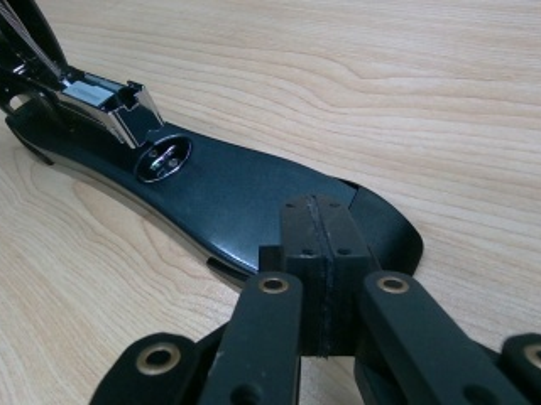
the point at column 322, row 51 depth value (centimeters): 21.3
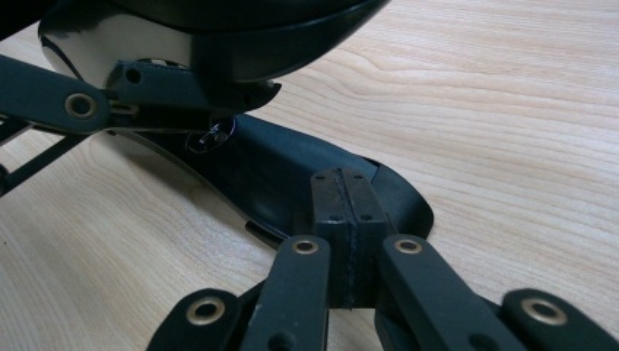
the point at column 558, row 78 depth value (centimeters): 15.5
